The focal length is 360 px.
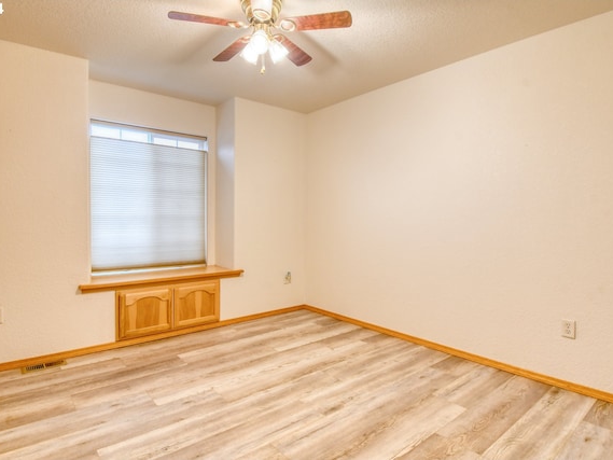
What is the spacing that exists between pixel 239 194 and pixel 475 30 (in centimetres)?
260

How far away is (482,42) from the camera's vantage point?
2.64m

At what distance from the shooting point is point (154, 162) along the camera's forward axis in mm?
3734

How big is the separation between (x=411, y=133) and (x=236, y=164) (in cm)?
185

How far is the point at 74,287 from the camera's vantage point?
2.94 m

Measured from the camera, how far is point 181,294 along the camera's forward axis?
3.48 metres

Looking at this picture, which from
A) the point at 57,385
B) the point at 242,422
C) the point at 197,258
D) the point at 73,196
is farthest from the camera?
the point at 197,258

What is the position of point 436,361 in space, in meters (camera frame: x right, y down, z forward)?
(1.06, 1.07, 2.91)

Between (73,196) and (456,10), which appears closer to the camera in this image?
(456,10)

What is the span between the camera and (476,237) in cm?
290

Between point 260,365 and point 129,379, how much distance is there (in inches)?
37.0

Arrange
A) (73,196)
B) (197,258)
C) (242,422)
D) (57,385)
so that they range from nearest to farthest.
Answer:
(242,422) → (57,385) → (73,196) → (197,258)

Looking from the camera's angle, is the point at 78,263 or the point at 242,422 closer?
the point at 242,422

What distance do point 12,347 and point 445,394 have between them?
3.18 meters

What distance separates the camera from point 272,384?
2486 mm

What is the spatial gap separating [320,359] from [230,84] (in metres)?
2.68

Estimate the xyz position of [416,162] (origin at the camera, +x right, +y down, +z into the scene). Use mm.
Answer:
(1013, -627, 3300)

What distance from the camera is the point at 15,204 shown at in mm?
2684

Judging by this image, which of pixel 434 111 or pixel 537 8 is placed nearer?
pixel 537 8

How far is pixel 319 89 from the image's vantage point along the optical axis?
3603mm

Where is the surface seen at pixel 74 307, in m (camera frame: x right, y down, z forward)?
(-1.94, 0.65, 2.94)

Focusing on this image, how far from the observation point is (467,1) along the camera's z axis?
2139 millimetres

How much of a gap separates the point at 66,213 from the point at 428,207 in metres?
3.10
